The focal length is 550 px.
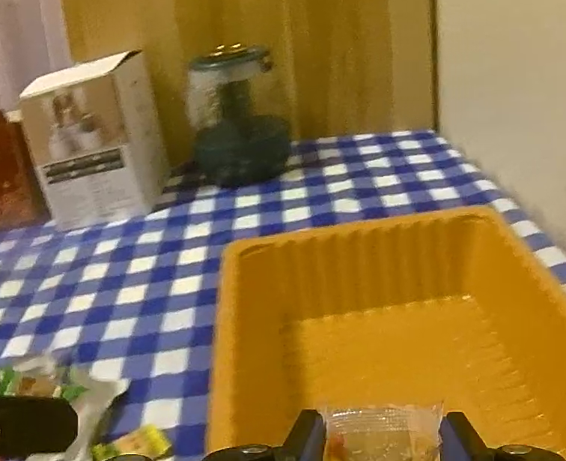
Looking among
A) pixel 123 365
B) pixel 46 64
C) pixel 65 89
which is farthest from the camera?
pixel 46 64

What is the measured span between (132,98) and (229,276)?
363 mm

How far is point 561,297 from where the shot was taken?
30.8 cm

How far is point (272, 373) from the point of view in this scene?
361 millimetres

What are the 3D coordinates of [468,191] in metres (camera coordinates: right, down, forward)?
(0.207, -0.046, 0.607)

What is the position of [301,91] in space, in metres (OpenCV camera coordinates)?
(0.022, -0.198, 0.782)

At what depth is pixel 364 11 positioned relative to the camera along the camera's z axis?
2.416 ft

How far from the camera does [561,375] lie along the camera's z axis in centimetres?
29.1

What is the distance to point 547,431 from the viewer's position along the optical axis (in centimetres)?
29.3

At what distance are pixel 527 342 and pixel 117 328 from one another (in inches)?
13.34

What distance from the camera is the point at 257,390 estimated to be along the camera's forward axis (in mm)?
324

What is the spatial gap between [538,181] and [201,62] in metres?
0.412

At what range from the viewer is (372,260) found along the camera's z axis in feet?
1.411

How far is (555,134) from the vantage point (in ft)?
1.536

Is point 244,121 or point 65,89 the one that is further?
point 244,121

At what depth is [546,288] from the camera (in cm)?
32.0

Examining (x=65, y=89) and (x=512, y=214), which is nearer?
(x=512, y=214)

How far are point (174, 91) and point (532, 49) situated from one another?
48.1cm

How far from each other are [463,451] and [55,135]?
0.642 meters

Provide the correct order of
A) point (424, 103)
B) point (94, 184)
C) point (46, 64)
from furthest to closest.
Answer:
point (46, 64) > point (424, 103) > point (94, 184)

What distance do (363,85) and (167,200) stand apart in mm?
319

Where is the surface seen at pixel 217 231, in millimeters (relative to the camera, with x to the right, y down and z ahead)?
(-72, 1, 610)

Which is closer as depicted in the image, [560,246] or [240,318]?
[240,318]
